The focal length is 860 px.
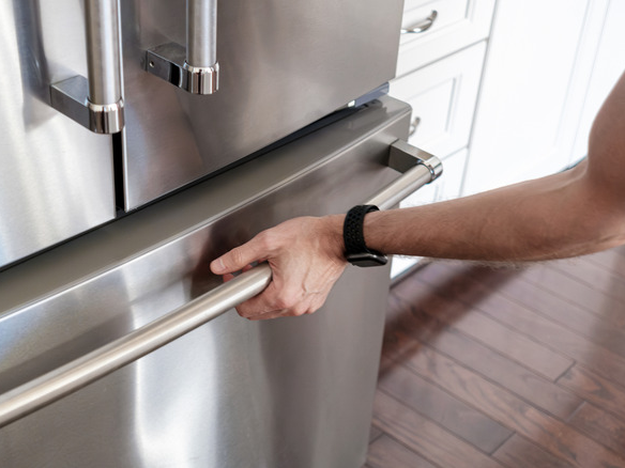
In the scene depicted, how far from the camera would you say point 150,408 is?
0.74m

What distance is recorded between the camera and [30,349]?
23.3 inches

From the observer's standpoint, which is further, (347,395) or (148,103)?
(347,395)

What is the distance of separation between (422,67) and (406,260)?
48 cm

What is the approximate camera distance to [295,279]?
0.75m

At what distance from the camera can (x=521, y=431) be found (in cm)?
147

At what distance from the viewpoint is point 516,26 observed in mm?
1548

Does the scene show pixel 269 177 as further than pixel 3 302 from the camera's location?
Yes

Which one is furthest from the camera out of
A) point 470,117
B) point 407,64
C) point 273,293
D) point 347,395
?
point 470,117

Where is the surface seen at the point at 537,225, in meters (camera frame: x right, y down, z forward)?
(0.18, -0.01, 0.70)

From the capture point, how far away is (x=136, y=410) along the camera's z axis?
2.39 feet

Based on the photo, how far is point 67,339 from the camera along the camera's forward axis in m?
0.62

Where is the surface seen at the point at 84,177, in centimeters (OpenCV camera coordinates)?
(-16, -4, 59)

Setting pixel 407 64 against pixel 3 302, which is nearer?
pixel 3 302

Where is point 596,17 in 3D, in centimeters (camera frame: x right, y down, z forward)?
(58, -44, 178)

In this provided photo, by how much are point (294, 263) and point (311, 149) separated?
123 millimetres

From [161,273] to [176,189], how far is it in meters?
0.08

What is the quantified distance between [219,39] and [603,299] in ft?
4.51

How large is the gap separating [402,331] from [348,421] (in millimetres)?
573

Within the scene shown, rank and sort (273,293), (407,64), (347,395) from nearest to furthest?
1. (273,293)
2. (347,395)
3. (407,64)

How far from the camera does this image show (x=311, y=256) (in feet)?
2.51

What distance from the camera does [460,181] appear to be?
1.67m

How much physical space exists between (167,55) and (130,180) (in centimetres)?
10
